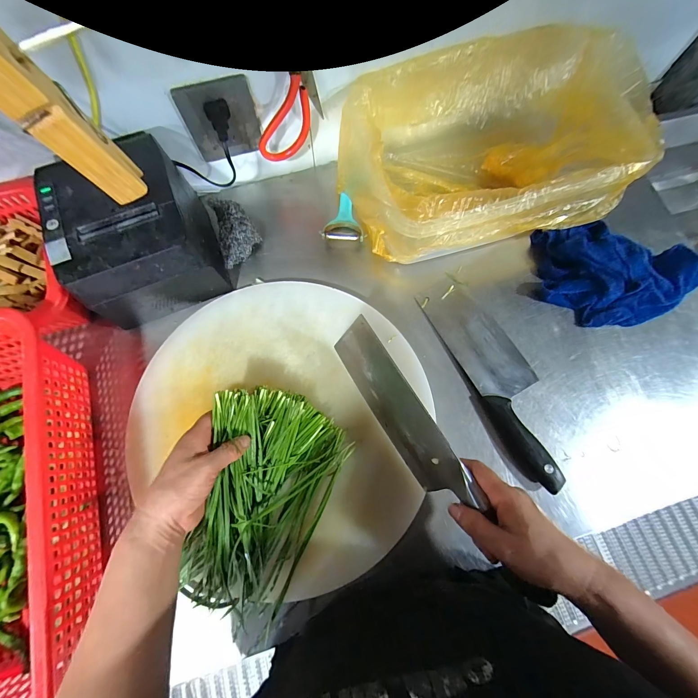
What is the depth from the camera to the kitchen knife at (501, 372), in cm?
40.2
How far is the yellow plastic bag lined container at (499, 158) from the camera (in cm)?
41.9
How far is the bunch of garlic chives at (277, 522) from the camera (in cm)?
32.9
